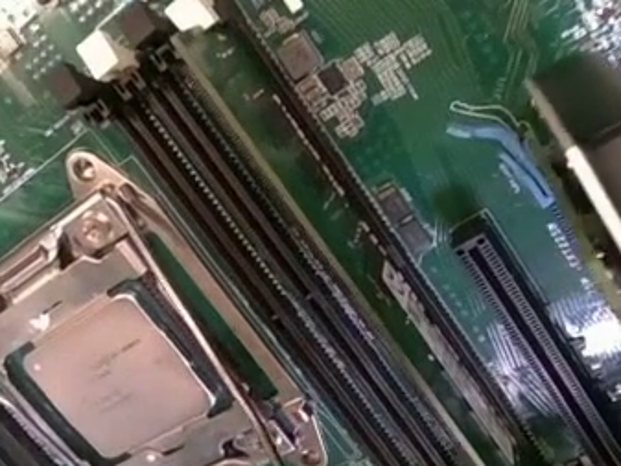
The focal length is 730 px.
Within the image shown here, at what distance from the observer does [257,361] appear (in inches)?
7.12

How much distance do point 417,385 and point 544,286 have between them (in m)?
0.037

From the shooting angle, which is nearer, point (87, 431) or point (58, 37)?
point (58, 37)

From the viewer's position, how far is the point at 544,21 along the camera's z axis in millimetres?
145

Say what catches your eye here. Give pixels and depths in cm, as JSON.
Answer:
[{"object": "green motherboard", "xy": [402, 153], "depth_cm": 15.8}, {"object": "cpu", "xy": [117, 372], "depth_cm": 18.2}]

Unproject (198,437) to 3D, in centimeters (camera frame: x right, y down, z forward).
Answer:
(-3.0, 5.4, 18.7)

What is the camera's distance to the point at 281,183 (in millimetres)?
130

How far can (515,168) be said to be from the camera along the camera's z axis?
5.56 inches

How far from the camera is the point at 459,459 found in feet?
0.601

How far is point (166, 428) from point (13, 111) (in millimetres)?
89

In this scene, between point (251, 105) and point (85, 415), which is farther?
point (85, 415)

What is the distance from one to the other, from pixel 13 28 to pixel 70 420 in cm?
10.2

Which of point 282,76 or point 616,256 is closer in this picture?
point 616,256

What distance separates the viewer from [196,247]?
0.174 metres

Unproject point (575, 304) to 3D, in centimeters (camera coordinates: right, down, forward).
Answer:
(5.9, 1.6, 16.5)

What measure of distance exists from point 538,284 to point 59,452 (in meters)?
0.139

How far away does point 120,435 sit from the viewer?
7.51 inches

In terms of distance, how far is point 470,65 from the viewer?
0.150 m
